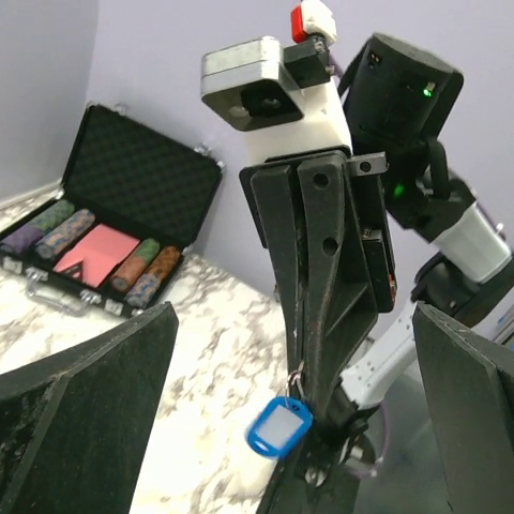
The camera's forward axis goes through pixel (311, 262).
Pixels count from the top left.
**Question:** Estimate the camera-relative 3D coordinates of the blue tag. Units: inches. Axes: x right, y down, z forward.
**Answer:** -0.6, 3.1, 7.8

